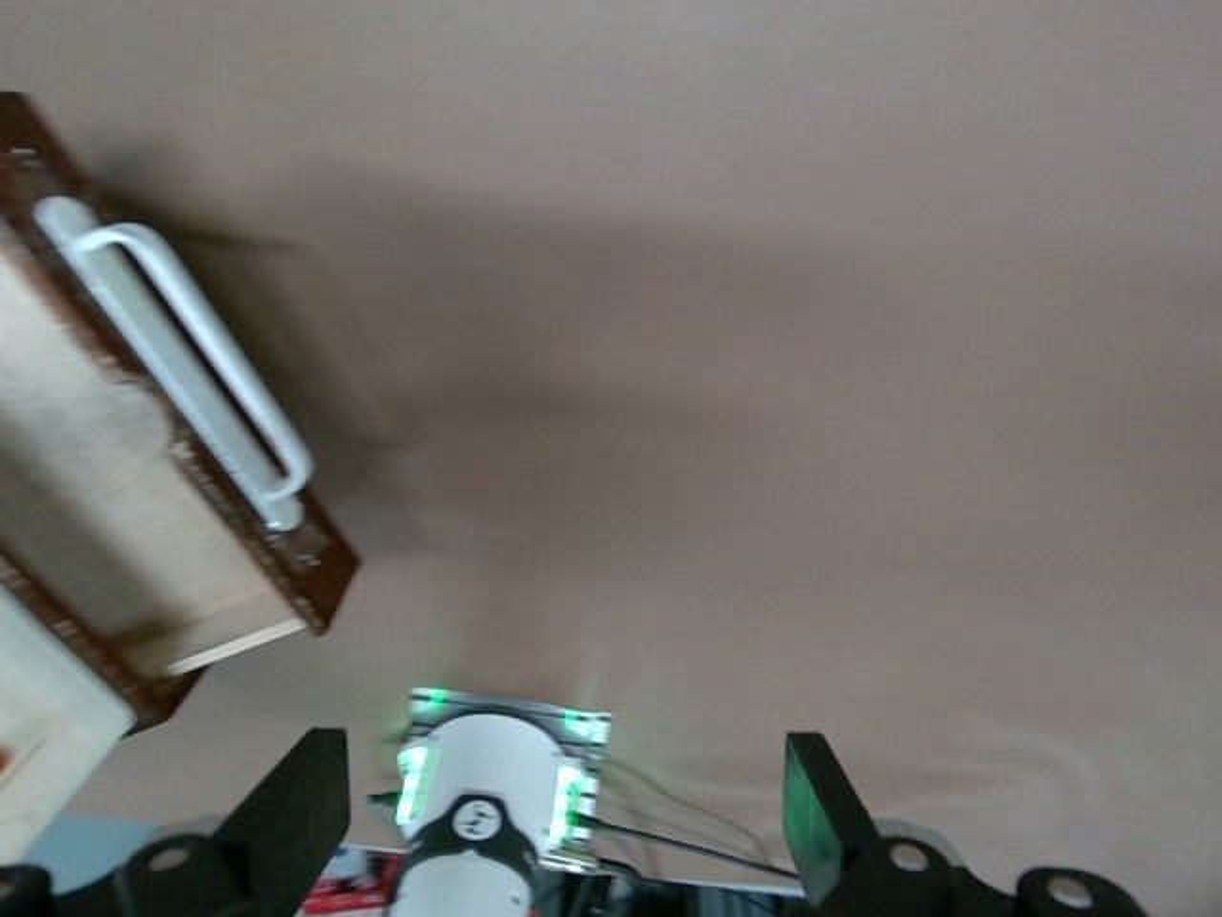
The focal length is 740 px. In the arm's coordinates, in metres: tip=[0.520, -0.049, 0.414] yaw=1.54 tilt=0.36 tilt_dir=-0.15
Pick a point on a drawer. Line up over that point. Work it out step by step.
Drawer: pixel (113, 478)
Spot straight below the gripper: (620, 246)
Offset right in the picture ≈ -0.313 m
Offset up in the picture ≈ -0.107 m
Picture right, in the arm's axes = (cos(yaw), sin(yaw)) = (cos(1.54), sin(1.54)) = (0.031, 1.000)
Picture up, in the arm's axes = (-sin(yaw), cos(yaw)) = (-1.000, 0.031)
Move = offset right * picture right + offset up * picture up = -0.313 * (0.031, 1.000) + (-0.107) * (-1.000, 0.031) = (0.097, -0.316) m
Goal = tip + move = (0.520, -0.049) + (0.097, -0.316) = (0.617, -0.365) m
Length of the move = sqrt(0.097^2 + (-0.316)^2) = 0.331 m
Lined up already (within 0.02 m)? 0.331 >= 0.02, so no
